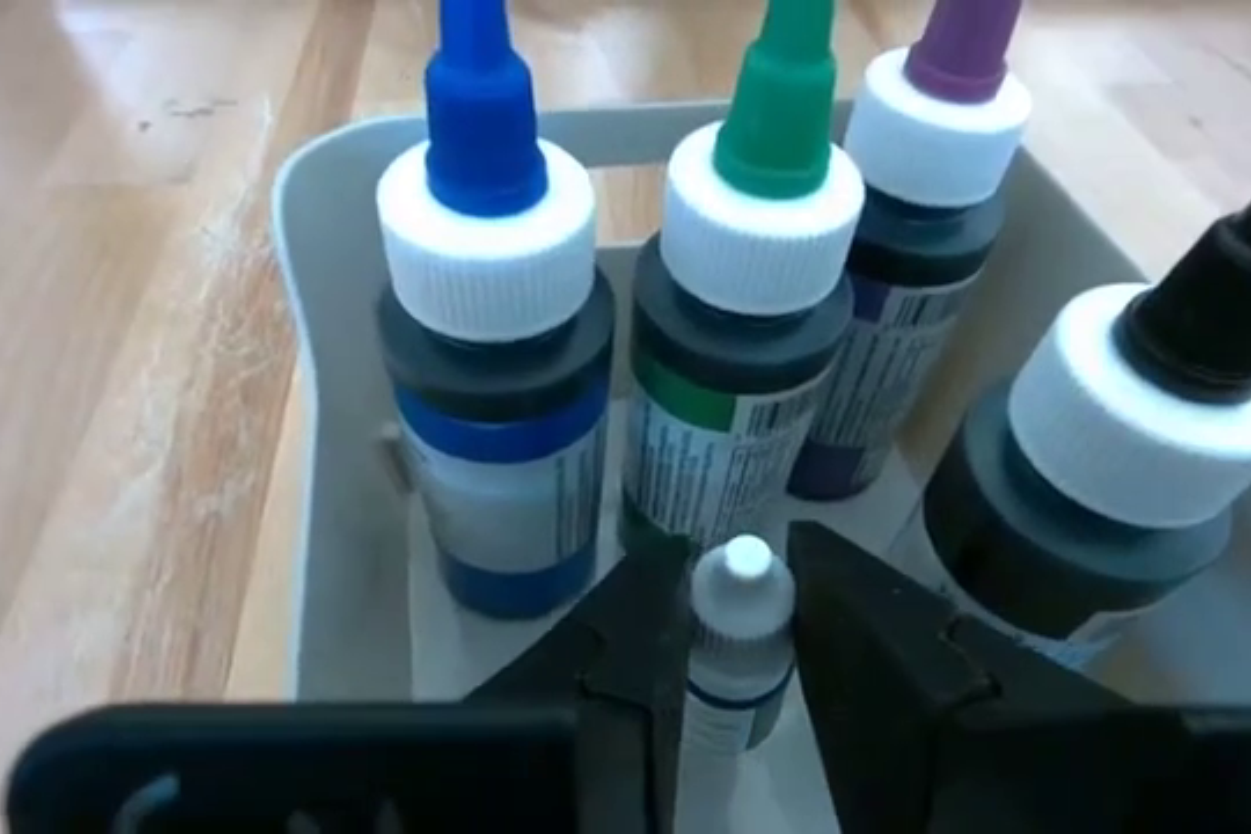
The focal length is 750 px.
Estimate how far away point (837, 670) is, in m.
0.08
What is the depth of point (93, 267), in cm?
22.1
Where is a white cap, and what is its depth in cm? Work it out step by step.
Position in the image: (489, 274)
Edges: (386, 244), (595, 240)
Size in the image = sqrt((595 - 386)**2 + (244 - 240)**2) = 209 px
Actual size ~ 2.6 cm
Distance from the camera = focal length * actual size / size in the image = 750 * 2.6 / 209 = 9.3 cm
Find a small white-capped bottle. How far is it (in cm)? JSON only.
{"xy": [742, 661], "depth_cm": 10.2}
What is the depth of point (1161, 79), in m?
0.36
